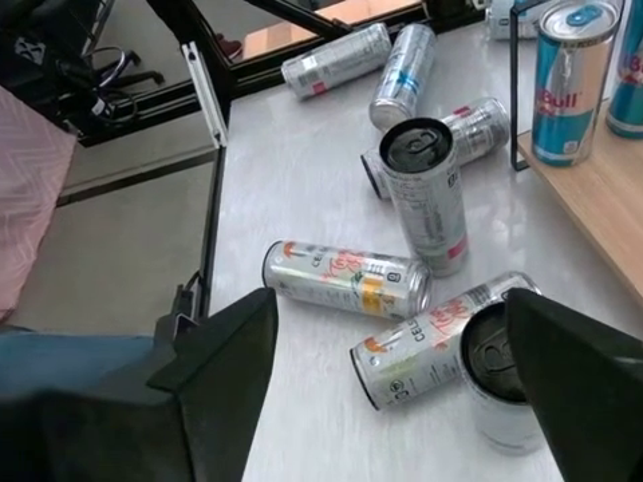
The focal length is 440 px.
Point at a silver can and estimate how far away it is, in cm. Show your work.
Pixel: (411, 59)
Opposite edges: (384, 71), (423, 86)
Span in pixels = sqrt((423 - 384)^2 + (86 - 71)^2) = 42 px
Actual span ≈ 5.1 cm
Distance from the camera = focal length * actual span / span in pixels = 440 * 5.1 / 42 = 53.4 cm
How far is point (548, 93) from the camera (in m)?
0.343
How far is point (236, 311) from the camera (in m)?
0.089
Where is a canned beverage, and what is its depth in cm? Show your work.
Pixel: (361, 281)
Opposite edges: (341, 308), (351, 250)
Span in pixels = sqrt((351 - 341)^2 + (308 - 250)^2) = 59 px
Actual span ≈ 5.4 cm
Distance from the camera = focal length * actual span / span in pixels = 440 * 5.4 / 59 = 40.3 cm
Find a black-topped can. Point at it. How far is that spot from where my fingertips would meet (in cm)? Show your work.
Where the fingertips would meet: pixel (396, 314), depth ≈ 10.9 cm
Black-topped can: pixel (417, 145), depth ≈ 31.9 cm
Forward = object depth - fingertip depth = 31.9 - 10.9 = 21.0 cm
Right of the fingertips ≈ 3.6 cm
Down from the fingertips ≈ -8.9 cm
Distance = sqrt(forward^2 + right^2 + down^2) = sqrt(21.0^2 + 3.6^2 + (-8.9)^2) = 23.1 cm
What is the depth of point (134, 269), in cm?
165.4
